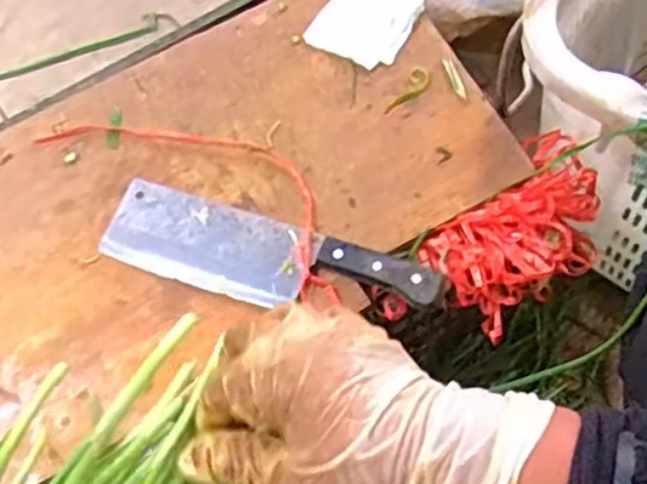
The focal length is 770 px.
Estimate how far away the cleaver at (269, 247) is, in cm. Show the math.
Edges: (116, 209), (434, 303)
Physical span ≈ 25.8 cm
Span in the image = √((434 − 116)² + (303 − 209)²) = 332 px
Depth = focal length × physical span / span in the image = 770 × 25.8 / 332 = 59.8 cm
